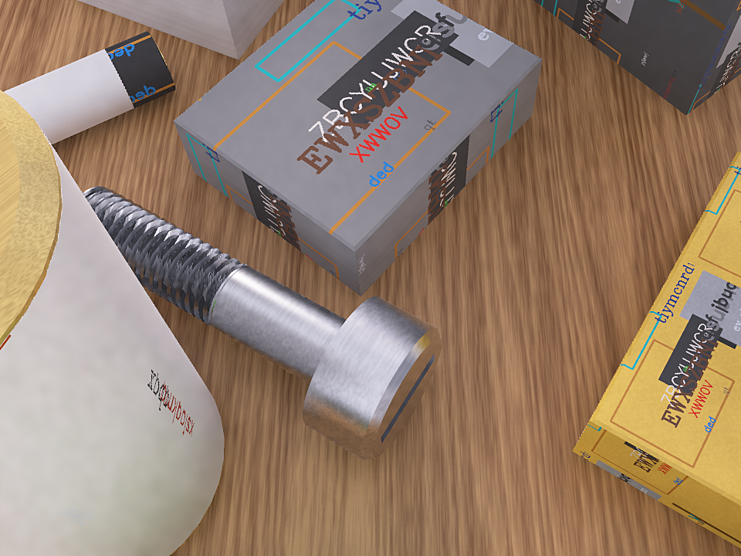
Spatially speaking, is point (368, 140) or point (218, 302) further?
point (368, 140)

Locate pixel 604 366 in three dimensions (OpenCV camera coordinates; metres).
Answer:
(0.065, 0.025, 0.226)

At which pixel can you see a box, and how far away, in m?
[360,126], 0.236 m

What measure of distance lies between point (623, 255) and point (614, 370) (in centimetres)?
3.8

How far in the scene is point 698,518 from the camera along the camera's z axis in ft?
0.66

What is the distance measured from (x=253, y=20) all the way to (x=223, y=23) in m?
0.02

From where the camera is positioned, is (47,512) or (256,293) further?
(256,293)

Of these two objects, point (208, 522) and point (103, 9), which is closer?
point (208, 522)

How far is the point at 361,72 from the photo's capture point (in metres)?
0.25

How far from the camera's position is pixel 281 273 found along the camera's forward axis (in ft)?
0.81

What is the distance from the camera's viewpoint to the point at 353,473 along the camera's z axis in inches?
8.48

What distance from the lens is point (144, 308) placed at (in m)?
0.16

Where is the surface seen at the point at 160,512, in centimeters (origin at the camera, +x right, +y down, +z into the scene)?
(-4.7, 5.3, 18.2)

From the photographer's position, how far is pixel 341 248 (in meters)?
0.22

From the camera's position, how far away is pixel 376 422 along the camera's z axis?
0.621ft

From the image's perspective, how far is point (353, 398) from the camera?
0.19m

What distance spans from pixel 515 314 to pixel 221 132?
0.332ft
